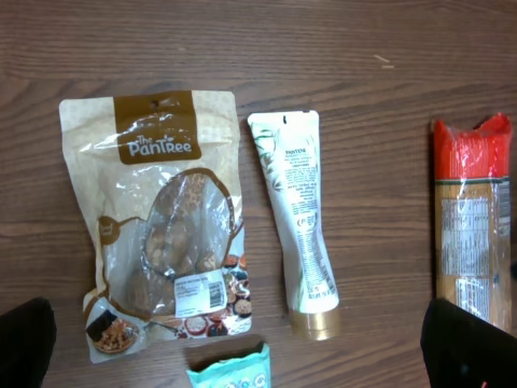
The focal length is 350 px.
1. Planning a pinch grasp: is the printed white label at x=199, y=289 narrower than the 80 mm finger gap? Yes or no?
Yes.
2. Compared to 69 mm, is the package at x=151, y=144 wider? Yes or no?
Yes.
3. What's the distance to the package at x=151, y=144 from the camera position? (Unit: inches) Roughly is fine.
12 in.
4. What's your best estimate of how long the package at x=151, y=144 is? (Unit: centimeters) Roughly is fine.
22 cm.
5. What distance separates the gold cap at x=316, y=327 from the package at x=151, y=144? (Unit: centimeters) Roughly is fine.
22 cm.
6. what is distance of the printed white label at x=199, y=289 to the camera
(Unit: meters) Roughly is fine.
0.31 m.
